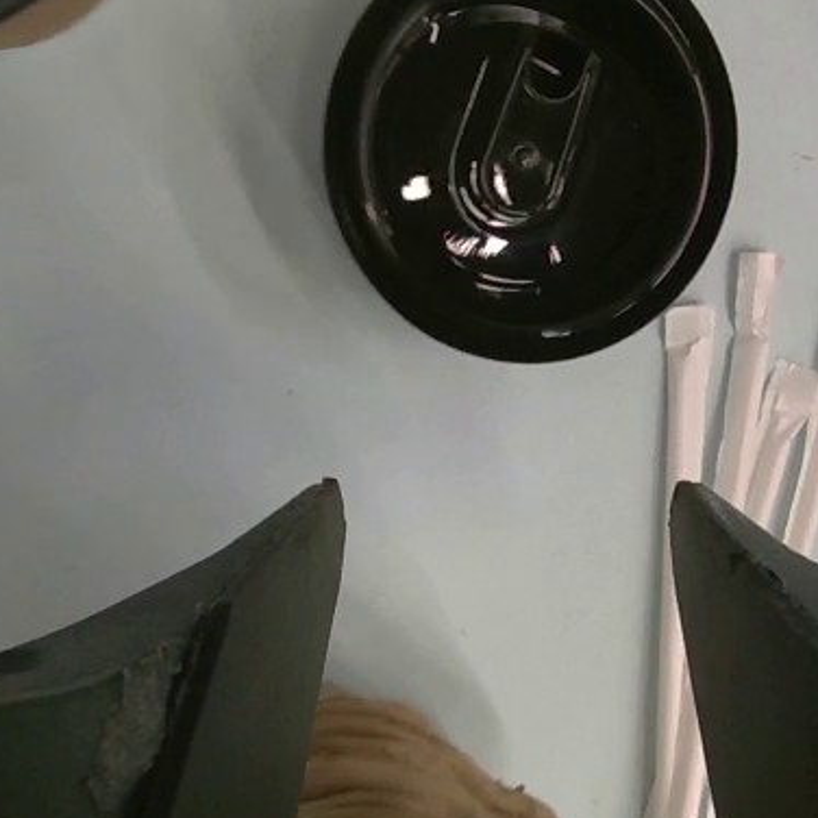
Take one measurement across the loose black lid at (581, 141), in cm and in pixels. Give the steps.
Actual size ≈ 8.9 cm
Opposite edges: (323, 141), (734, 141)
Size in pixels = 734 - 323 = 411 px
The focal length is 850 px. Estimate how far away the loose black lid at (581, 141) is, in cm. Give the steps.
Distance from the camera = focal length · actual size / size in pixels = 850 · 8.9 / 411 = 18.4 cm
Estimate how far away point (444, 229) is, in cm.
18.5
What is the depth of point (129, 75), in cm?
18.4
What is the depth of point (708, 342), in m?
0.237
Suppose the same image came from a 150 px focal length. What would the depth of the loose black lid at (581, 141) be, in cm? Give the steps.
Distance from the camera = focal length · actual size / size in pixels = 150 · 8.9 / 411 = 3.2 cm
